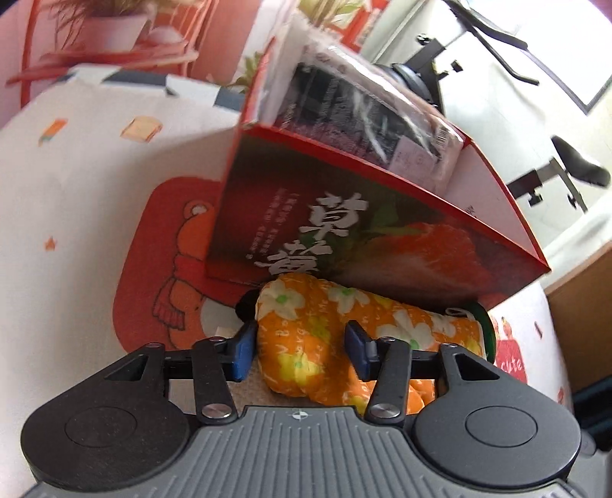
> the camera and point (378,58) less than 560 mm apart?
No
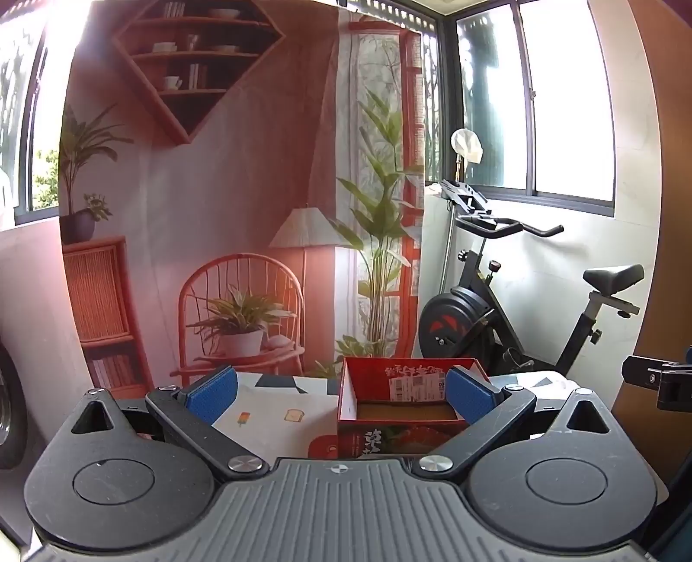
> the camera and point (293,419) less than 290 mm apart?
No
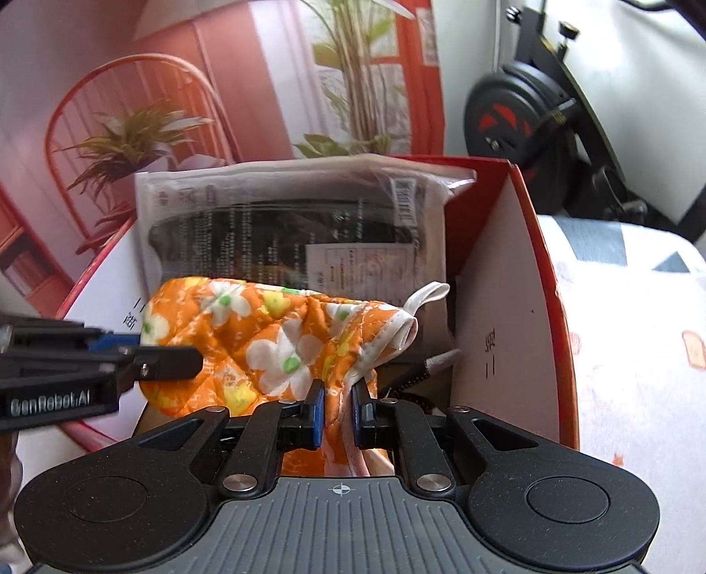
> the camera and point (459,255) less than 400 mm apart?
Yes
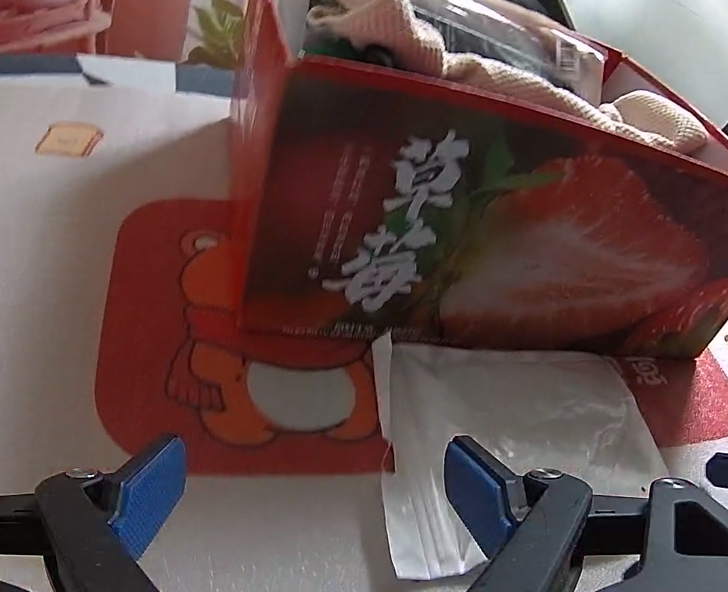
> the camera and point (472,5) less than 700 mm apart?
Yes
